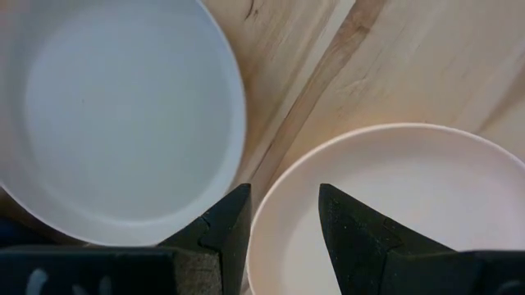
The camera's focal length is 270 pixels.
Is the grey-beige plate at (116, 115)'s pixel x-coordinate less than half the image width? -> Yes
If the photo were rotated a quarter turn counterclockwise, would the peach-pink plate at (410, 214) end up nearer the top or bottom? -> Top
